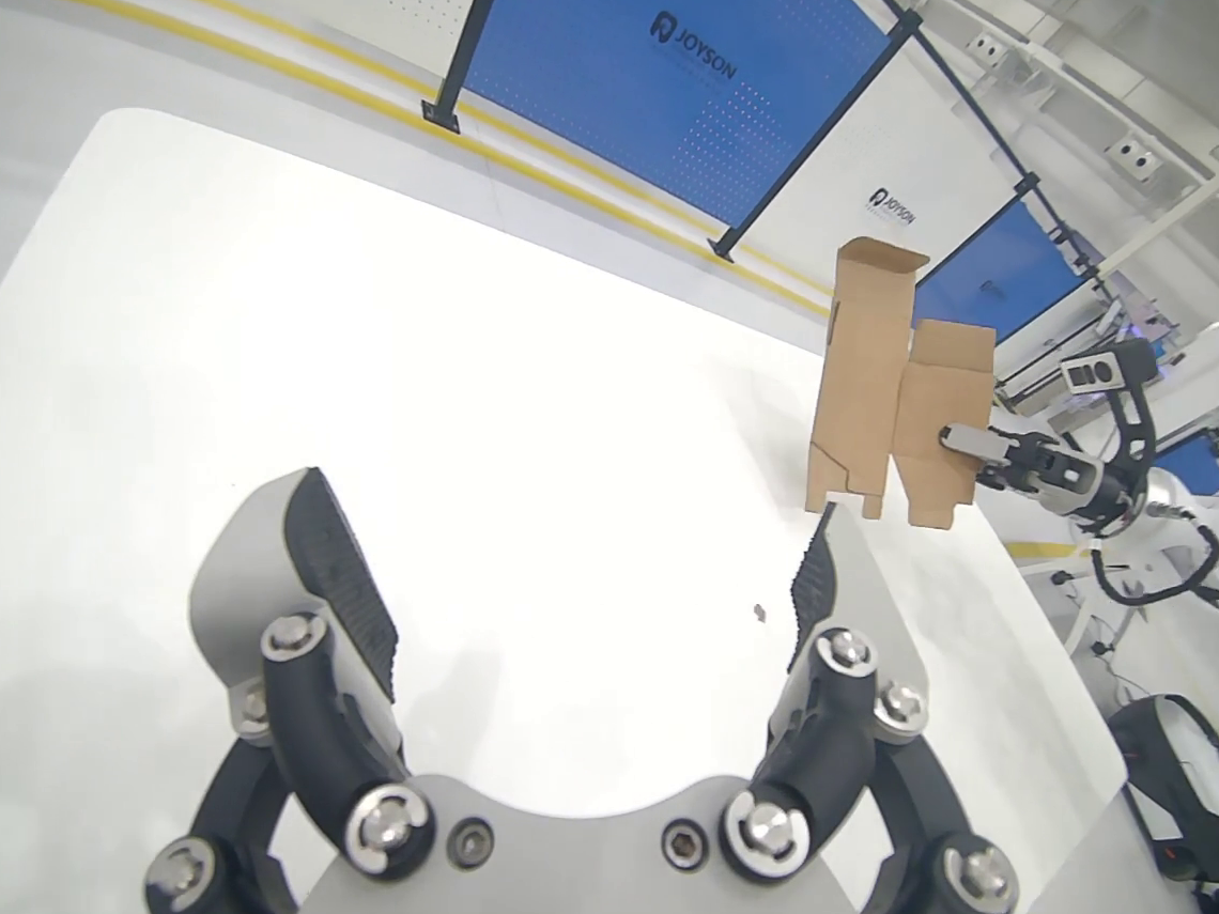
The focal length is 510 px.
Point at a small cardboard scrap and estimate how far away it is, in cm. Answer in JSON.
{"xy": [881, 403], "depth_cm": 42.2}
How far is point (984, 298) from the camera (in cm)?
325.7
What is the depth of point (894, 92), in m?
2.063
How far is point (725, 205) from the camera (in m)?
2.352
